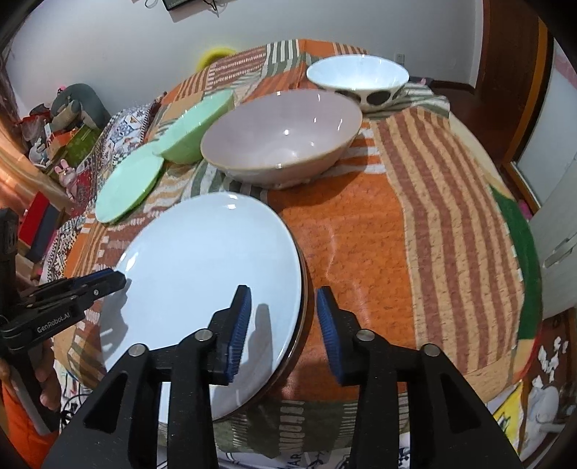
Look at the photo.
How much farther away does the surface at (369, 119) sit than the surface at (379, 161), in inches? Roughly 1.7 inches farther from the camera.
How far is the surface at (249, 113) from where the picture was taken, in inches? Roughly 9.3 inches.
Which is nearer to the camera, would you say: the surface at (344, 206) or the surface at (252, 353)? Closer: the surface at (252, 353)
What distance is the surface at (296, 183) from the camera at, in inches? It's about 7.5 inches away.
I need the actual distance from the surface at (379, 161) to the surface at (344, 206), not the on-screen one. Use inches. Around 2.7 inches, point to point.
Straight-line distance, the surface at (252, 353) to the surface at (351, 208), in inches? My estimate is 5.1 inches.
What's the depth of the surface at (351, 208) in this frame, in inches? Maybe 6.9 inches.
